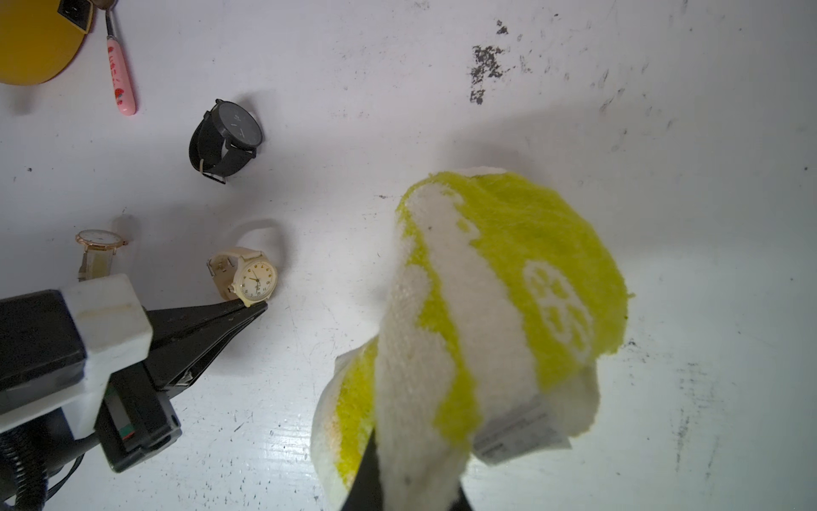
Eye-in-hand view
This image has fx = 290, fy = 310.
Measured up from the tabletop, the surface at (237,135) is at 2.9 cm.
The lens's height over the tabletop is 23.0 cm.
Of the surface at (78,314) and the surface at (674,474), the surface at (674,474) is lower.
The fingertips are 13.3 cm off the tabletop.
